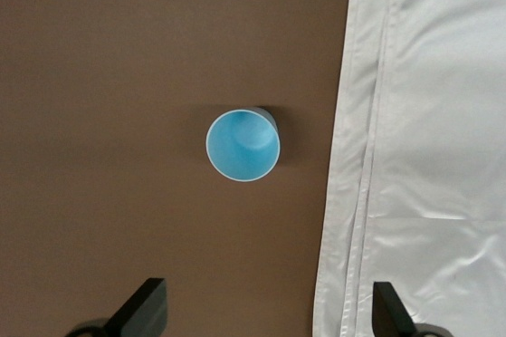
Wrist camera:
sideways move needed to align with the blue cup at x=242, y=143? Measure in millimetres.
left 53 millimetres
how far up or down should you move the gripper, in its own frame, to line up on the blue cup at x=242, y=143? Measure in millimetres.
up 65 millimetres
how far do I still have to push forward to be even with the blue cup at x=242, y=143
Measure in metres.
0.283 metres
